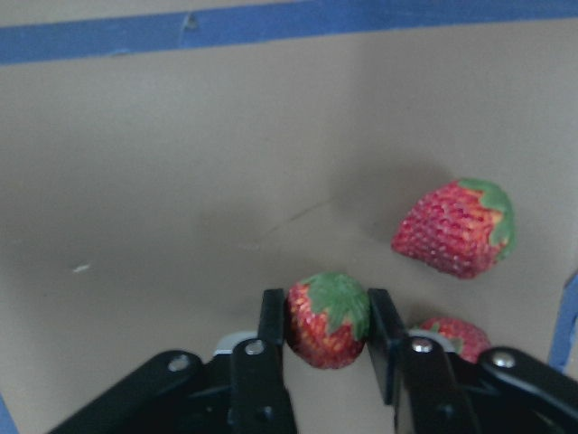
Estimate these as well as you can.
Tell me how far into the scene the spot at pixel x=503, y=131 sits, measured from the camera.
About 141 millimetres.
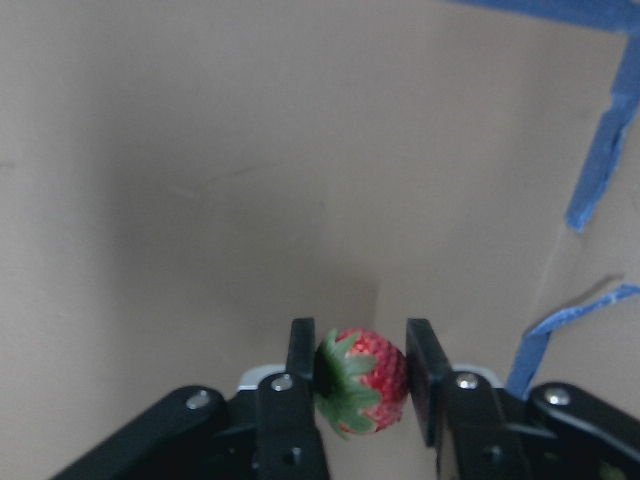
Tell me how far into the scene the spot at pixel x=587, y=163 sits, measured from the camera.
About 145 millimetres.
